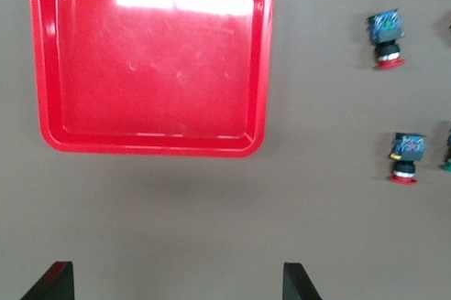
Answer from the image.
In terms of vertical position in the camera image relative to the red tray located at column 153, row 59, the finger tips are further down.
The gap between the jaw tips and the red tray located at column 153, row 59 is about 40.4 cm.
